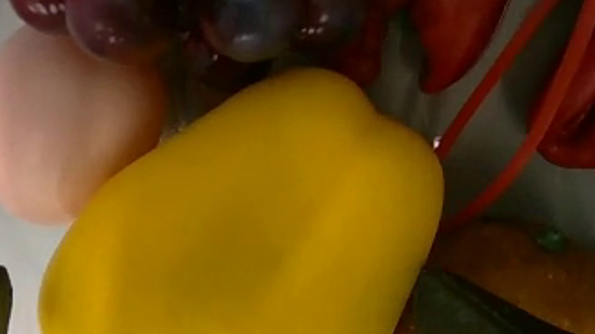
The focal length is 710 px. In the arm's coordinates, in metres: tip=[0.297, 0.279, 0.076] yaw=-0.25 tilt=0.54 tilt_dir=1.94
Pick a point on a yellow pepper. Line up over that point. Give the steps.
Yellow pepper: at (229, 285)
Going straight down, the gripper lands at: (209, 285)
Gap right in the picture ≈ 0.007 m
Gap up in the picture ≈ 0.007 m
Picture right, in the arm's axes = (cos(yaw), sin(yaw)) = (cos(-0.25), sin(-0.25)) = (0.969, -0.247)
Picture up, in the arm's axes = (-sin(yaw), cos(yaw)) = (0.247, 0.969)
Move = gap right × picture right + gap up × picture up = 0.007 × (0.969, -0.247) + 0.007 × (0.247, 0.969) = (0.009, 0.005) m
Target = tip + move = (0.297, 0.279) + (0.009, 0.005) = (0.306, 0.284) m
Length of the move = √(0.009² + 0.005²) = 0.010 m
Lined up before moving (within 0.02 m)? 0.010 < 0.02, so yes
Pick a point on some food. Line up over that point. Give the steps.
Food: at (550, 276)
Going straight down, the gripper lands at: (209, 285)
Gap right in the picture ≈ 0.068 m
Gap up in the picture ≈ 0.000 m
Picture right, in the arm's axes = (cos(yaw), sin(yaw)) = (cos(-0.25), sin(-0.25)) = (0.969, -0.247)
Picture up, in the arm's axes = (-sin(yaw), cos(yaw)) = (0.247, 0.969)
Move = gap right × picture right + gap up × picture up = 0.068 × (0.969, -0.247) + 0.000 × (0.247, 0.969) = (0.066, -0.017) m
Target = tip + move = (0.297, 0.279) + (0.066, -0.017) = (0.363, 0.262) m
Length of the move = √(0.066² + (-0.017)²) = 0.068 m
Lined up before moving (within 0.02 m)? 0.068 ≥ 0.02, so no
